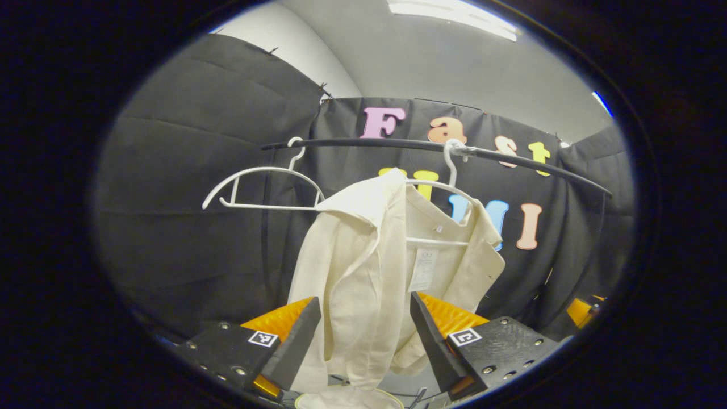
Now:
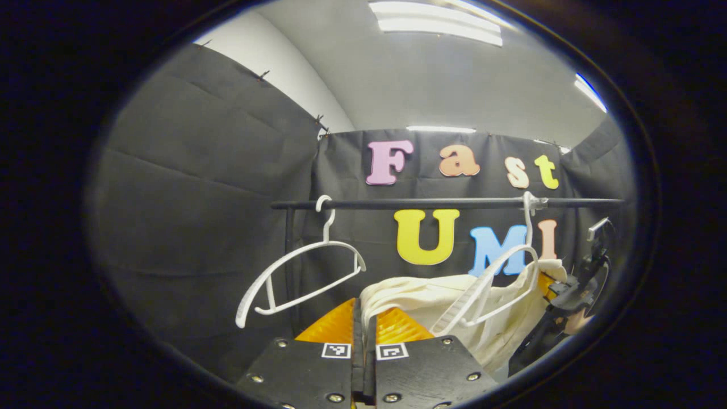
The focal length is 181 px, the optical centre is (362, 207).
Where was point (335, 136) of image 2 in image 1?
[336, 101]
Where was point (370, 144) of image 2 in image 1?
[366, 109]
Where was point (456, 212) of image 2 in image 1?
[435, 175]
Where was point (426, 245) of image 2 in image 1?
hidden
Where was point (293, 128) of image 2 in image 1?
[297, 92]
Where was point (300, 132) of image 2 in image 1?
[302, 96]
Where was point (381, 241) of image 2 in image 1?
hidden
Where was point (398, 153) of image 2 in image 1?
[391, 119]
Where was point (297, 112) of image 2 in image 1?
[302, 80]
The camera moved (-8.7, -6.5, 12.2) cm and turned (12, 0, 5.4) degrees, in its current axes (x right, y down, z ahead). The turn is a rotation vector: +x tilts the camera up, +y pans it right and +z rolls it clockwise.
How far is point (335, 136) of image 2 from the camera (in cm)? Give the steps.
In image 1: (336, 101)
Lens distortion: too large to triangulate
Estimated depth ≈ 122.2 cm
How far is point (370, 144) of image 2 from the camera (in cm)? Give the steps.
In image 1: (366, 109)
Lens distortion: too large to triangulate
Estimated depth ≈ 112.7 cm
